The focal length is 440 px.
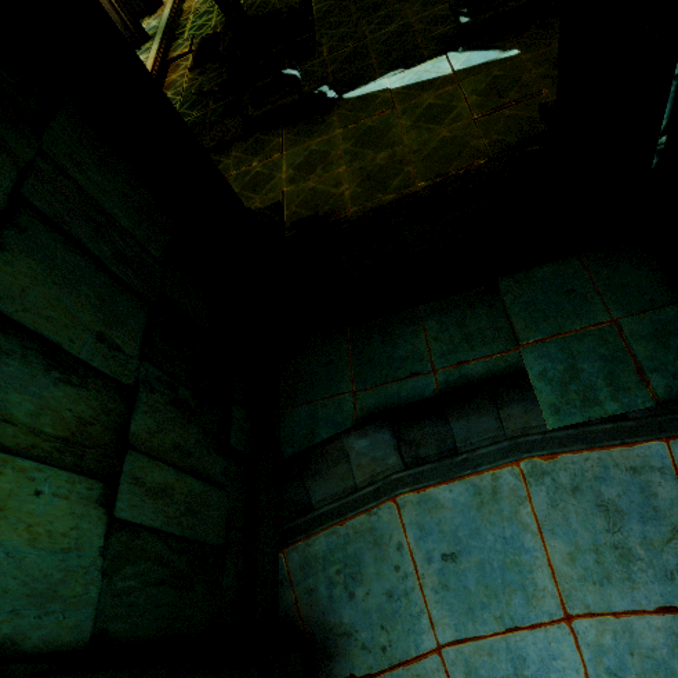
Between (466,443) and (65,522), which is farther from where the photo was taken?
(466,443)

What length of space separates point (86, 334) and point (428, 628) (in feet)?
9.73

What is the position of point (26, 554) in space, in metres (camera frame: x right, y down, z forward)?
(-1.39, 0.97, 2.05)

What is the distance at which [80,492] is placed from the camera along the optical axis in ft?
7.84

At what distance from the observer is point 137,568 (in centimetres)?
257

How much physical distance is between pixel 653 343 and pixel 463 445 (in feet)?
5.63

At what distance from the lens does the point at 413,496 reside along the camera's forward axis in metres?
3.51

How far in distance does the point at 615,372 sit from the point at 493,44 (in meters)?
6.98

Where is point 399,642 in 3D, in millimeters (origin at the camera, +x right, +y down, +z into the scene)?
(438, 2147, 3012)

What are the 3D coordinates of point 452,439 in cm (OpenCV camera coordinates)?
(97, 86, 363)

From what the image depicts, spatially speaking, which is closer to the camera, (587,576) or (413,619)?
(587,576)

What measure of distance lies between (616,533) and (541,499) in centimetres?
51

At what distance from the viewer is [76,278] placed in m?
2.80

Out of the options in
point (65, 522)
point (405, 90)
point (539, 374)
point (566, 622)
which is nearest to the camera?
point (65, 522)

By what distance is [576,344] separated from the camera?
3636mm

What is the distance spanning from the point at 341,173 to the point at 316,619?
21.1ft

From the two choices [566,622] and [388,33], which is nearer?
[566,622]

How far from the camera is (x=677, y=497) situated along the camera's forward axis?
2.82m

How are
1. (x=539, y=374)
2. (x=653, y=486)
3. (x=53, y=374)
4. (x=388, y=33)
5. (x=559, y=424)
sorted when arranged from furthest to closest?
1. (x=388, y=33)
2. (x=539, y=374)
3. (x=559, y=424)
4. (x=653, y=486)
5. (x=53, y=374)

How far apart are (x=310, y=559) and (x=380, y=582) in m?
0.62

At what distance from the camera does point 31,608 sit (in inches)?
78.7

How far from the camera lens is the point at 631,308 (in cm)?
360

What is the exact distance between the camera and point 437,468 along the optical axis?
3.55 metres
